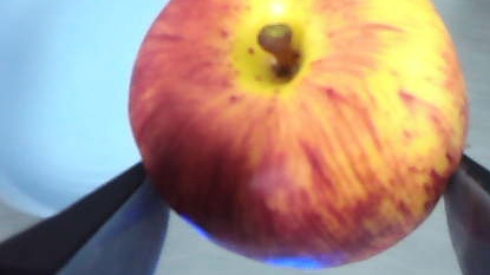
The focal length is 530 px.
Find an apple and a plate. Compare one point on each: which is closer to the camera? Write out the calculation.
Apple: pixel (296, 103), depth: about 9.5 cm
Plate: pixel (56, 50), depth: about 37.7 cm
Compare the depths: 9.5 < 37.7
Closer to the camera: apple
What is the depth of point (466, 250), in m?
0.126
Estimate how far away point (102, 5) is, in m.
0.372
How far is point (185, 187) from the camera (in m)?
0.098
